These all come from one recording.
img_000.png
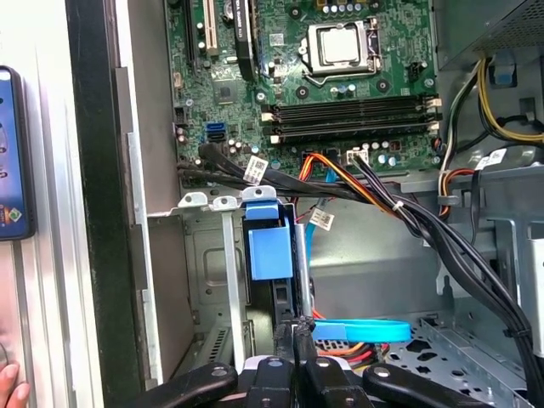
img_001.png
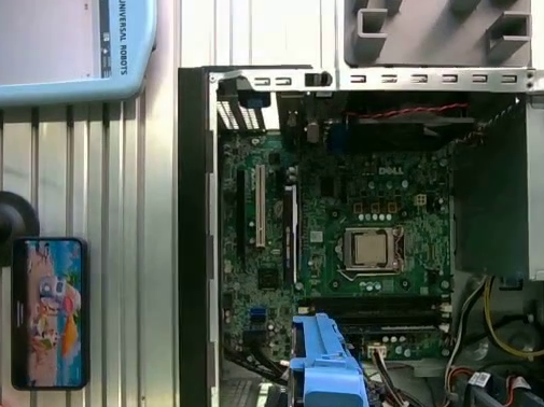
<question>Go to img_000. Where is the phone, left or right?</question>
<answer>left</answer>
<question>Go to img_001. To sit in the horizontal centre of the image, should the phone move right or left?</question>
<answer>right</answer>
